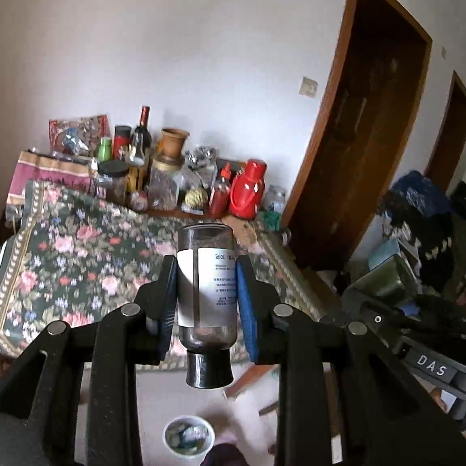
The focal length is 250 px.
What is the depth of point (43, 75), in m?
0.717
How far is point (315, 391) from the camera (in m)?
0.044
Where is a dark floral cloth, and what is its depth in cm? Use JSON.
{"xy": [80, 256], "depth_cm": 52.0}
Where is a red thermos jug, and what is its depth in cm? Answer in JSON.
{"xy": [246, 192], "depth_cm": 77.1}
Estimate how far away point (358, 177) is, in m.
1.652
